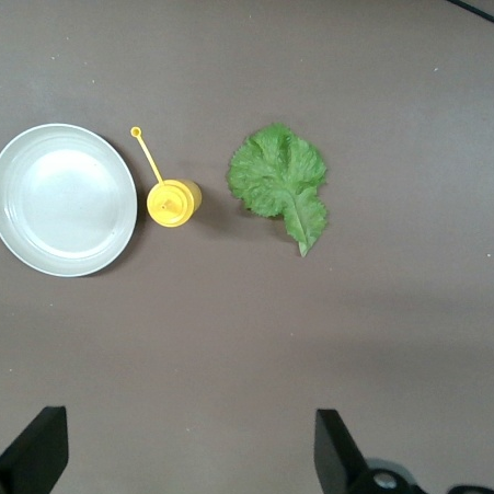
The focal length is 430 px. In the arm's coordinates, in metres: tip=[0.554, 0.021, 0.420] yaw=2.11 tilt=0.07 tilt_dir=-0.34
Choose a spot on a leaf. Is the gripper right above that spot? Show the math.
Leaf: at (277, 169)
Where the gripper would land: (229, 258)
Error right in the image ≈ 0.063 m
Error up in the image ≈ 0.117 m
Image right, in the arm's axes = (cos(yaw), sin(yaw)) = (cos(2.11), sin(2.11)) = (-0.513, 0.858)
Image up, in the arm's axes = (-sin(yaw), cos(yaw)) = (-0.858, -0.513)
Move = error right × image right + error up × image up = 0.063 × (-0.513, 0.858) + 0.117 × (-0.858, -0.513) = (-0.133, -0.006) m
Goal = tip + move = (0.554, 0.021) + (-0.133, -0.006) = (0.421, 0.015) m
Distance to move = √((-0.133)² + (-0.006)²) = 0.133 m
Lined up (within 0.02 m)? 0.133 ≥ 0.02, so no
